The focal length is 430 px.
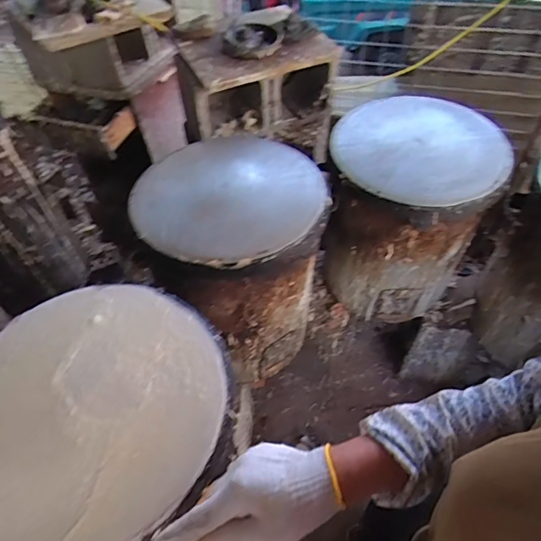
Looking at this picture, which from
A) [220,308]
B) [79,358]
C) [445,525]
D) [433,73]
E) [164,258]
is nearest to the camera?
[445,525]

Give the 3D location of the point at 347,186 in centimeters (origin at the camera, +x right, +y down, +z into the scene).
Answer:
(16.0, -17.4, 89.8)

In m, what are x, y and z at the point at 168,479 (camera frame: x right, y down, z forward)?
(-0.126, 0.256, 0.531)

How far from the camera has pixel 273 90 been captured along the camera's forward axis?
41.15 inches

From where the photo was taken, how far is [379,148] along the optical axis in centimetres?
93.2

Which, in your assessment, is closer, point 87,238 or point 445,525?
point 445,525

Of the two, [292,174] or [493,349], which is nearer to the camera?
[292,174]

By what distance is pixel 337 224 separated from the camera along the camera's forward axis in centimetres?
103.9

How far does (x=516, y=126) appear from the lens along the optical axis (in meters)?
1.55

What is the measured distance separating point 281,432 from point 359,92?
1264 millimetres

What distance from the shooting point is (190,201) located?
2.727ft

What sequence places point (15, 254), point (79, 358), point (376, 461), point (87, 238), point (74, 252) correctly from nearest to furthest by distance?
point (376, 461) < point (79, 358) < point (15, 254) < point (74, 252) < point (87, 238)

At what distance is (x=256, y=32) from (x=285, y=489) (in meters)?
0.98

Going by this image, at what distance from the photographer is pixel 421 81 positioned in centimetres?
160.9

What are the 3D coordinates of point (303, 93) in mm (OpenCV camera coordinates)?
(86, -462, 1129)

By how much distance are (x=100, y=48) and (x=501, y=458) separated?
4.112 ft

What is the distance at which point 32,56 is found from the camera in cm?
128.5

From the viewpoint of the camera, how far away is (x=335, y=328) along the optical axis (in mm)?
1237

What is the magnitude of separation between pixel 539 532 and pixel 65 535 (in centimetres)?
48.4

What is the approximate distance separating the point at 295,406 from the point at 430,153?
94.9 centimetres

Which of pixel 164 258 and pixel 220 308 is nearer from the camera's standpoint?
pixel 164 258

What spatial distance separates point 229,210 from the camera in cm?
81.9

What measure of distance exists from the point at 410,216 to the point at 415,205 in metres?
0.03
